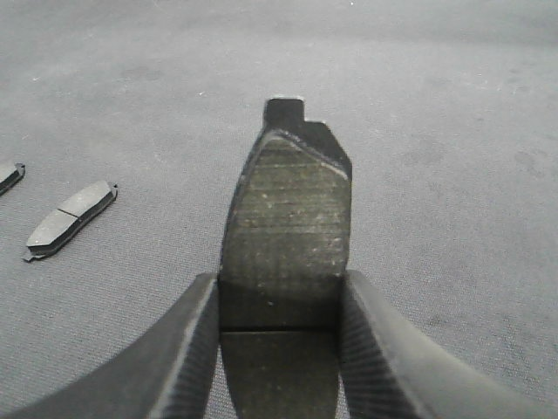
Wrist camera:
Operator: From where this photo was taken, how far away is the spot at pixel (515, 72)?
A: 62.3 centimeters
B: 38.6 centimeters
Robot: A: 62.3 centimeters
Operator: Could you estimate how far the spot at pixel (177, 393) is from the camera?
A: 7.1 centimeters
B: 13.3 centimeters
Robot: A: 7.1 centimeters
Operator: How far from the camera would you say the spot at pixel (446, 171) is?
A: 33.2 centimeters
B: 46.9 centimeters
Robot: B: 46.9 centimeters
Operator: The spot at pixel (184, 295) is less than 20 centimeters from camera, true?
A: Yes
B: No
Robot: A: Yes
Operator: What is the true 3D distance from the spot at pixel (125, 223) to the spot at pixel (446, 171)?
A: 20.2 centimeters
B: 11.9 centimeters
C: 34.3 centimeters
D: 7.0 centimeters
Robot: C: 34.3 centimeters
